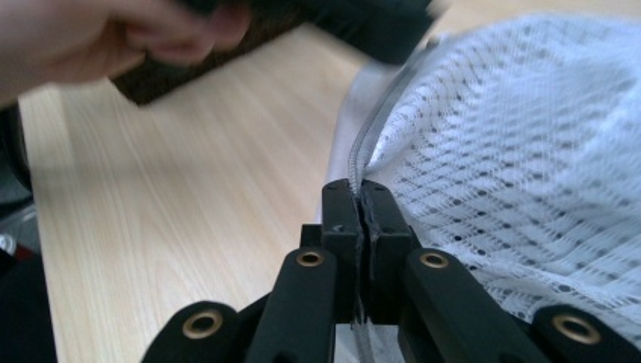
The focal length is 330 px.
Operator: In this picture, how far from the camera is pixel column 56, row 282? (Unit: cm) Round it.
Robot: Roughly 21 centimetres
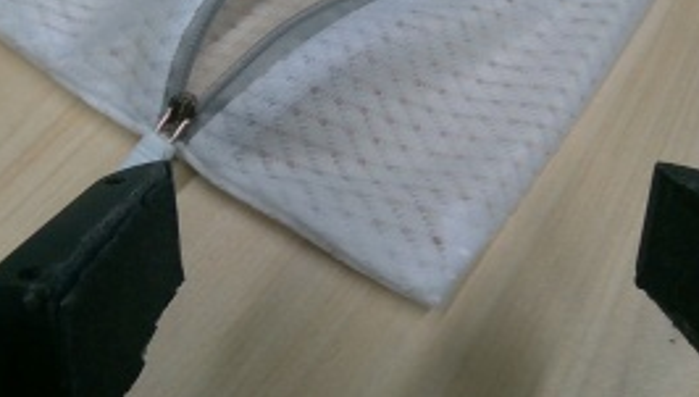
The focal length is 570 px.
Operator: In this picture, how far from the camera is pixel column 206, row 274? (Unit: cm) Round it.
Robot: Roughly 13 centimetres
